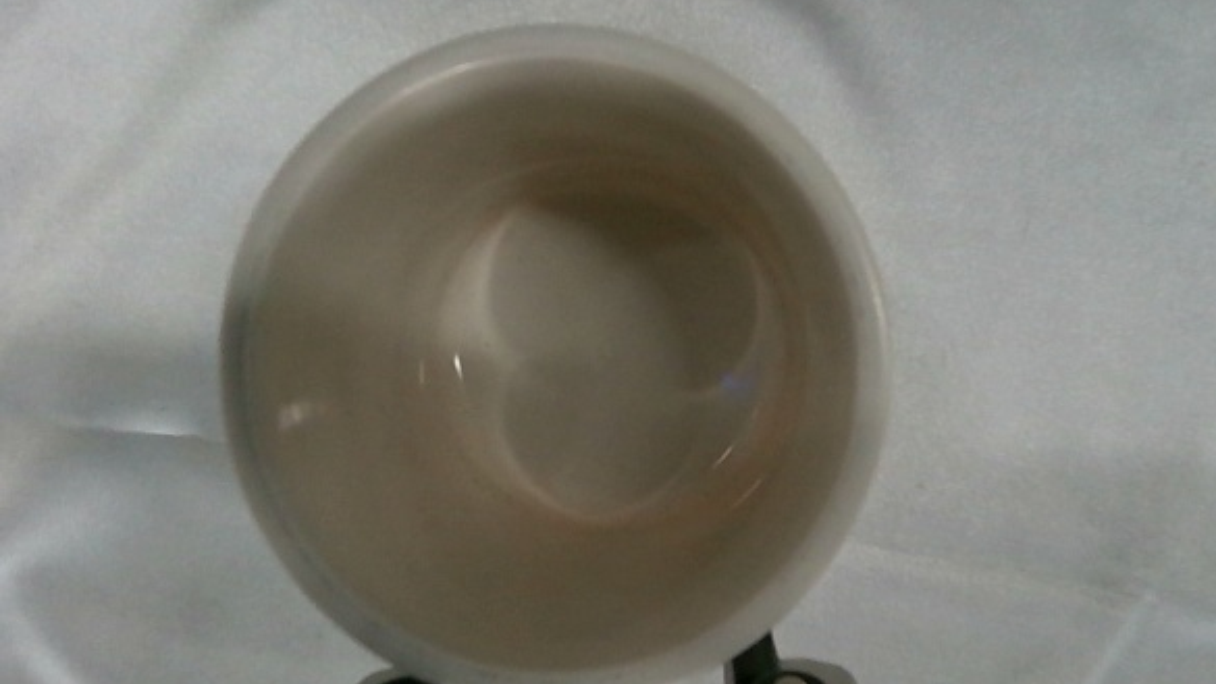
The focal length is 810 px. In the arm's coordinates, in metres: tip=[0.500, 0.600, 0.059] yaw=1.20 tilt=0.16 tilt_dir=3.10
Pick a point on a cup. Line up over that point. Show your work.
Cup: at (556, 331)
Where the gripper would land: (617, 618)
Gap right in the picture ≈ -0.013 m
Gap up in the picture ≈ 0.058 m
Picture right, in the arm's axes = (cos(yaw), sin(yaw)) = (cos(1.20), sin(1.20)) = (0.362, 0.932)
Picture up, in the arm's axes = (-sin(yaw), cos(yaw)) = (-0.932, 0.362)
Move = gap right × picture right + gap up × picture up = -0.013 × (0.362, 0.932) + 0.058 × (-0.932, 0.362) = (-0.059, 0.009) m
New position = tip + move = (0.500, 0.600) + (-0.059, 0.009) = (0.441, 0.609) m
Length of the move = √((-0.059)² + 0.009²) = 0.060 m
Lined up before the move (within 0.02 m)? 0.060 ≥ 0.02, so no
